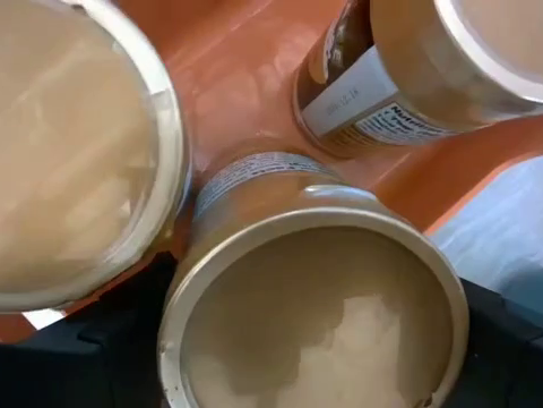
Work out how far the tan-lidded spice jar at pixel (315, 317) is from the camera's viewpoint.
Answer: approximately 72 mm
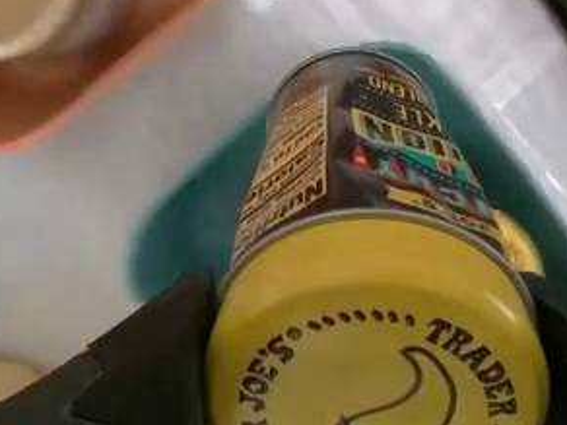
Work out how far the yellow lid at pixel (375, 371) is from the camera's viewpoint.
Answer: approximately 81 mm
